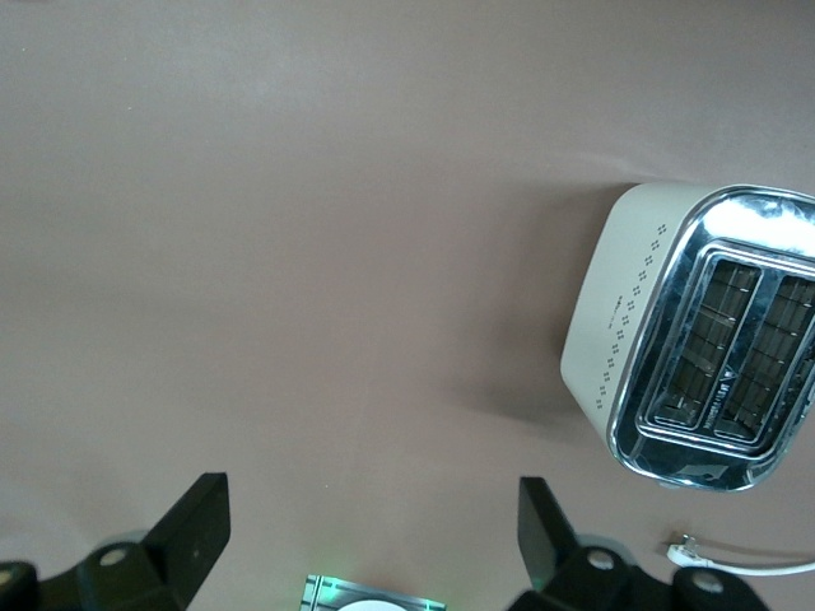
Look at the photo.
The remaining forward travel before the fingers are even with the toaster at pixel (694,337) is 24.2 cm.
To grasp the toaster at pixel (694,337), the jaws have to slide right.
